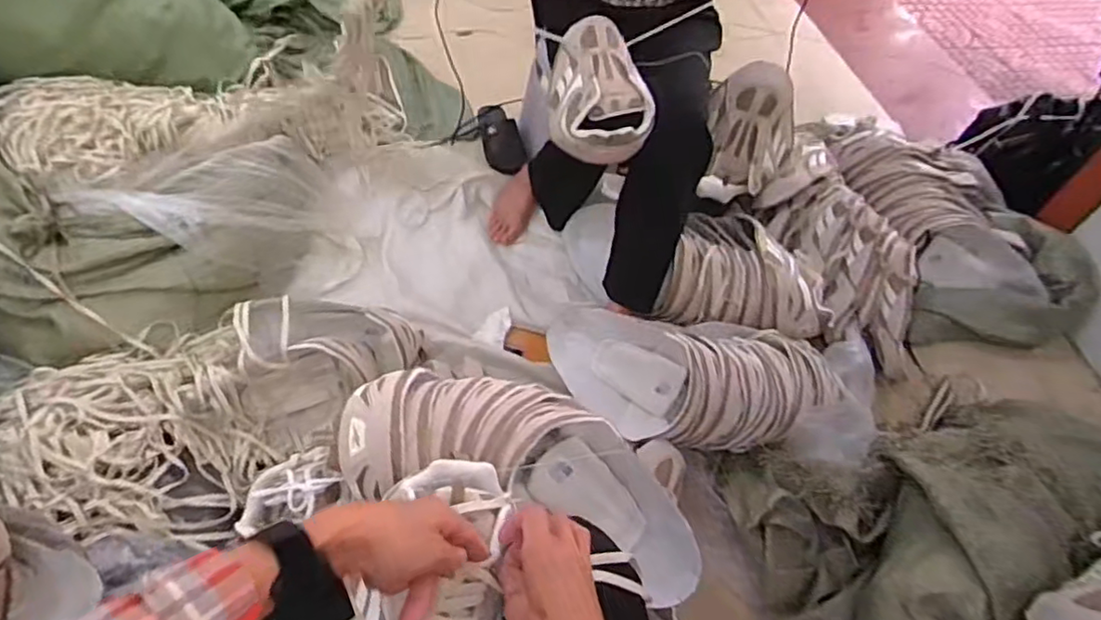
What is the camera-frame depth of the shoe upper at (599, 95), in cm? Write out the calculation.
Edges: (603, 16), (603, 165)
True size across the view ≈ 25.0 cm
Size in pixels = 165 - 16 = 149 px
Focal length ≈ 630 px
Distance = focal length × true size / size in pixels = 630 × 25.0 / 149 = 105.7 cm
